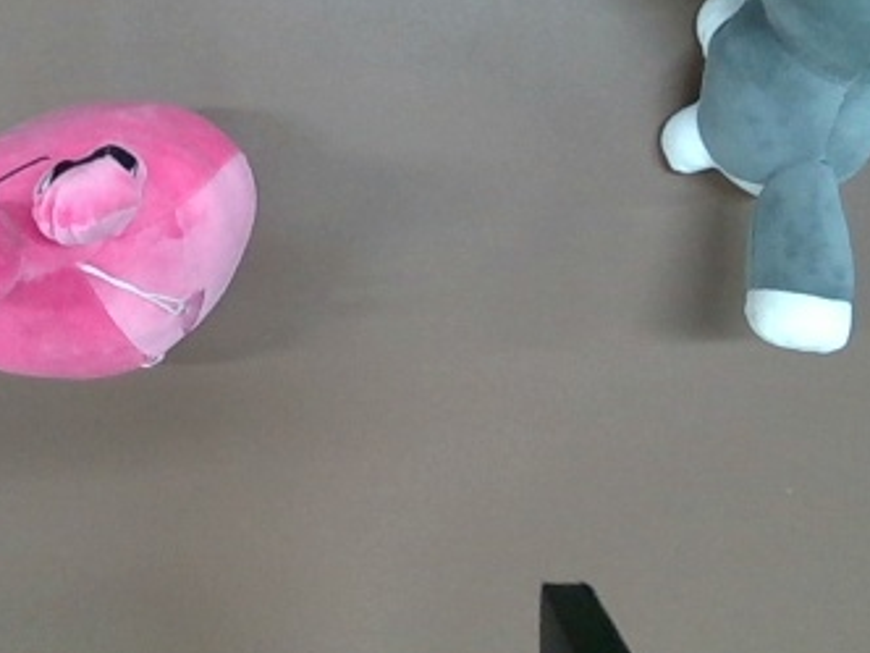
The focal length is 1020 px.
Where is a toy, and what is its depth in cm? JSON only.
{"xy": [79, 242], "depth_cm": 44.3}
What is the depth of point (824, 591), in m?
0.661
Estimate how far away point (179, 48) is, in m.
0.607
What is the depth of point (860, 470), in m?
0.646
